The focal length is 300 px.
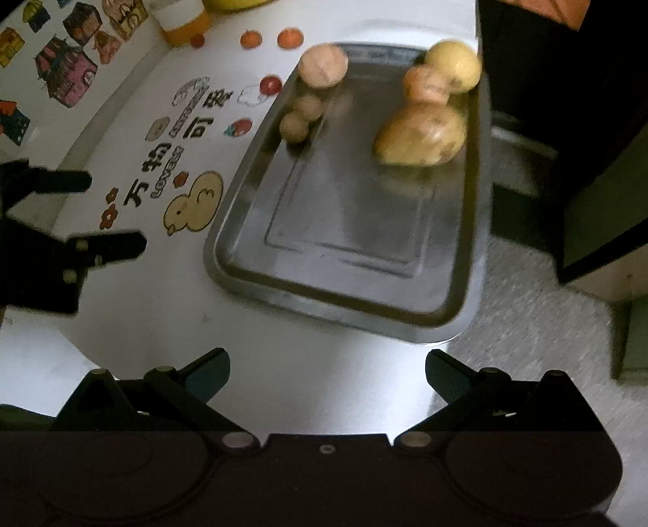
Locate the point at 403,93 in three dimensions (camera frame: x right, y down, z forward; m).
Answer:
(0.076, -0.185, 0.255)

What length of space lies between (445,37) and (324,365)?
0.40 metres

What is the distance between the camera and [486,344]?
0.79 metres

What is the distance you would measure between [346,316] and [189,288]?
136mm

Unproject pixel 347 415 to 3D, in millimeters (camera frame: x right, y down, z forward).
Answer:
(14, 95, 195)

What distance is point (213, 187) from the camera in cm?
25.9

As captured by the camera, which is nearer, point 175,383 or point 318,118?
point 175,383

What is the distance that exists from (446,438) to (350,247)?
0.18m

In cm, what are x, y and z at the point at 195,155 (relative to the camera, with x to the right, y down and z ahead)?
(-13.7, -12.9, 27.5)

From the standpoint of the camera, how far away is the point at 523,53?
0.57 m

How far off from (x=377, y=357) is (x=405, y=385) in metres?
0.03

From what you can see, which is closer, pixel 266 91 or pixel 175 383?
pixel 175 383

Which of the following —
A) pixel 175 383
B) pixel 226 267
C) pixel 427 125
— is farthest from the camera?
pixel 226 267

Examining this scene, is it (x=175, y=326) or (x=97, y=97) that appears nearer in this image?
(x=175, y=326)

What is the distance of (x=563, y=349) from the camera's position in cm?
72.4

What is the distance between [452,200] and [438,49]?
156 mm

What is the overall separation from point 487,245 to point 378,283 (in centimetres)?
8.3

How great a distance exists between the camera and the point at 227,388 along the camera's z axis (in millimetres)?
211

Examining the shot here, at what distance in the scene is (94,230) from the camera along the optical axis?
275 millimetres

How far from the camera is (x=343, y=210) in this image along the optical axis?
23.1cm

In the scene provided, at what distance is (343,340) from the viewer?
208mm

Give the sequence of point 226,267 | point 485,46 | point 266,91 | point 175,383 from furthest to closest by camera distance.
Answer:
point 485,46 → point 266,91 → point 226,267 → point 175,383

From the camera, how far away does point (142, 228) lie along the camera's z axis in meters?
0.26
